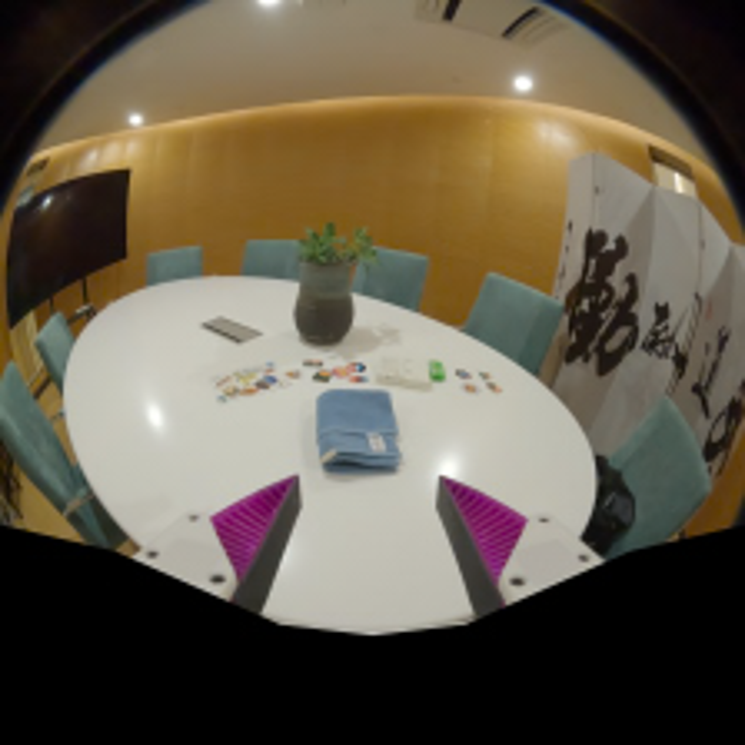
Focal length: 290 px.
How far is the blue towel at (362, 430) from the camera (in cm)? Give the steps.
Actual size ~ 16.6 cm
Edges: (317, 430), (397, 430)
Apparent size = 397 - 317 = 80 px
Depth = focal length * actual size / apparent size = 290 * 16.6 / 80 = 60.2 cm
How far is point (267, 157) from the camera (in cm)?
259.4
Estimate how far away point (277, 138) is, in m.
2.459
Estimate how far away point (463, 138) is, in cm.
200.8
